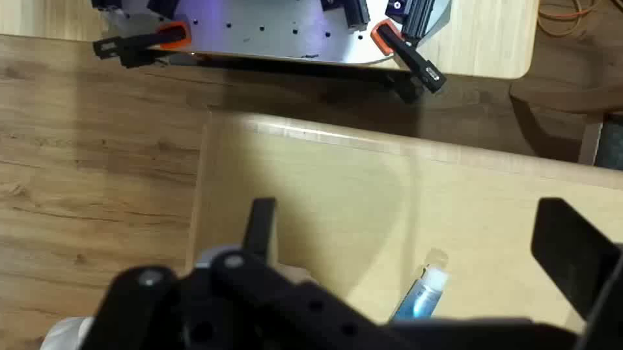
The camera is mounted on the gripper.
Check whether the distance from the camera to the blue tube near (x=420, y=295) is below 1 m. Yes.
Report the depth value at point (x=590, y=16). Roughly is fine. 1.3 m.
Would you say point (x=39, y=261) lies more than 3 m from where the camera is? No.
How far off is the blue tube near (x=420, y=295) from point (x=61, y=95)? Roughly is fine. 1.1 m.
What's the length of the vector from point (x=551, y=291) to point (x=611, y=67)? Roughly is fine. 1.0 m.
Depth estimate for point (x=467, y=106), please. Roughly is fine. 1.3 m.
